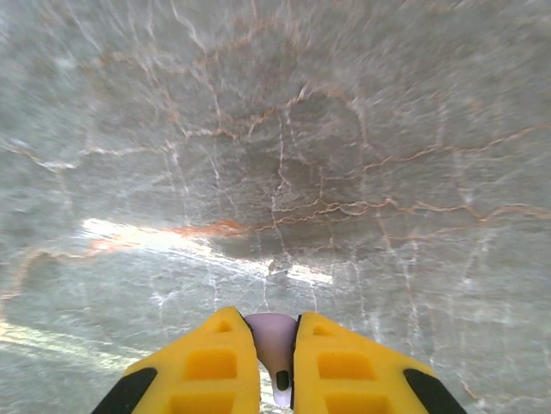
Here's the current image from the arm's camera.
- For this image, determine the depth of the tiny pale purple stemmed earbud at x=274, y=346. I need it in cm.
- 8.7 cm
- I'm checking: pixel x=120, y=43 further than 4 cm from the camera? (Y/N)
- Y
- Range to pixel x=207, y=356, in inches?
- 2.7 in
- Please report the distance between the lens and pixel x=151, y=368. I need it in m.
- 0.063 m
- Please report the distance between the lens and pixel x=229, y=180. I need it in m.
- 0.108 m
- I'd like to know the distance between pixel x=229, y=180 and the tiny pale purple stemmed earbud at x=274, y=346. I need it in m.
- 0.051 m
